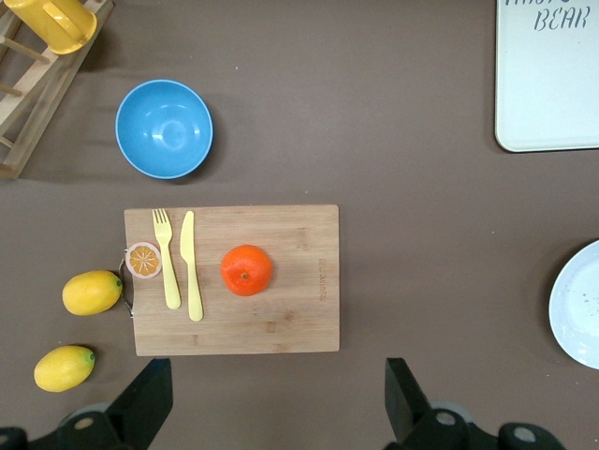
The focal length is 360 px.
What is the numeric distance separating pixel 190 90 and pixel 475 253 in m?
0.499

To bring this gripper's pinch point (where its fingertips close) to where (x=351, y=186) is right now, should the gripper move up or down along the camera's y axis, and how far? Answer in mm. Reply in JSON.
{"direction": "up", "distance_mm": 129}

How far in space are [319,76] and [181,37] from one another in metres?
0.214

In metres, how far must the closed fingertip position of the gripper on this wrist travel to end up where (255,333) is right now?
0.434

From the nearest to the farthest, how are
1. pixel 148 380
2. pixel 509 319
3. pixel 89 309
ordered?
pixel 148 380
pixel 89 309
pixel 509 319

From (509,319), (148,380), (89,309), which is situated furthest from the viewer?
(509,319)

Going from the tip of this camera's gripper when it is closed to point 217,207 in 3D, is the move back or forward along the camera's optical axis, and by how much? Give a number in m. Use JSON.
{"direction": "forward", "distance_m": 0.394}

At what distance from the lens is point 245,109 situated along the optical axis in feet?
1.808

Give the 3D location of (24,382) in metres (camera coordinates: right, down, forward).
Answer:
(-0.460, 0.253, 0.597)

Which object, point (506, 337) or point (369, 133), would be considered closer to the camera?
point (369, 133)

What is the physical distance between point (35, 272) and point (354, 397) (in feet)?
1.831

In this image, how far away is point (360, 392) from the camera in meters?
0.606

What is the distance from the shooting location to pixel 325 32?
0.539 m

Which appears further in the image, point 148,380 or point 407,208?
point 407,208

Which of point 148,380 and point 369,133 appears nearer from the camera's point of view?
point 148,380

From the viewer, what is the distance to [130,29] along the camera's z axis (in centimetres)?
53.4

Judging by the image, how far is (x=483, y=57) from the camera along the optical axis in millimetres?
547

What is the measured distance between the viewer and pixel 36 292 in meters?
0.580

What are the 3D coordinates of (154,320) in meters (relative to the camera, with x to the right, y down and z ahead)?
(-0.235, 0.145, 0.576)

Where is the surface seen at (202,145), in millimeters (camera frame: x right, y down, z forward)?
(-146, -122, 531)

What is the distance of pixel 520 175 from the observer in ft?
1.865

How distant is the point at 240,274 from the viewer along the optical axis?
0.515 meters

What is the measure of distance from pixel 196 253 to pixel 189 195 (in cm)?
9.1

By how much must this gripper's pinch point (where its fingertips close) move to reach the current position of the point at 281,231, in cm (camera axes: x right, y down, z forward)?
(-2.3, -5.9, 39.9)

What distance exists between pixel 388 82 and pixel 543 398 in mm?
586

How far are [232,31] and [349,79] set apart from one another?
18.8cm

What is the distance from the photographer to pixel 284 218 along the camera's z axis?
1.842 feet
